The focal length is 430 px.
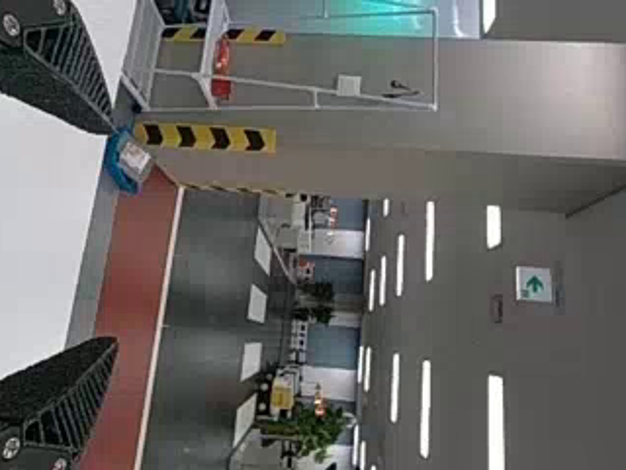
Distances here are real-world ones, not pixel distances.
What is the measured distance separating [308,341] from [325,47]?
1385.1 cm

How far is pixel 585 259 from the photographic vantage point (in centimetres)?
273.0

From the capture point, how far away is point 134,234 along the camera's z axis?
2419mm

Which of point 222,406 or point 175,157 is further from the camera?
point 222,406

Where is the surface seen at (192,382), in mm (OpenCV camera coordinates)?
(-1137, 1391, 3919)

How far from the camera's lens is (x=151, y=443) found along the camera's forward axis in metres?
2.959

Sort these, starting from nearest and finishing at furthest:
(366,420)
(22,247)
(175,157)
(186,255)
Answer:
(22,247)
(175,157)
(186,255)
(366,420)

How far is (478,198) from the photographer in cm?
281.8

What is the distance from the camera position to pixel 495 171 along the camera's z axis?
2.387m

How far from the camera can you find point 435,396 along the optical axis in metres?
5.767

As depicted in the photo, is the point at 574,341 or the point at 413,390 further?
the point at 413,390

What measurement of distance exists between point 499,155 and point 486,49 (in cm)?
60.4

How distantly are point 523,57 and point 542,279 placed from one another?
58.04 inches

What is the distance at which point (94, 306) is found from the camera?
2.037 meters

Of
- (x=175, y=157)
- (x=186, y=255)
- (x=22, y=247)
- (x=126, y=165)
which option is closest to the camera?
(x=22, y=247)

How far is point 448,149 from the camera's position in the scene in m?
2.206

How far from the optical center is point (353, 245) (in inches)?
569.78

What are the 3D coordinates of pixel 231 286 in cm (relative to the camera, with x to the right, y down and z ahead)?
(-104.4, 66.1, 536.2)

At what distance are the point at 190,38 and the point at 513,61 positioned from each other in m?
1.787

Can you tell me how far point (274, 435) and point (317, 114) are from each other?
7.407 metres

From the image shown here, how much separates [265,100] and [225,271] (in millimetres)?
2998

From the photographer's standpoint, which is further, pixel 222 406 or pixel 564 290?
pixel 222 406

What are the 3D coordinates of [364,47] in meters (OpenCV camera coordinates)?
(0.283, -1.038, 2.373)
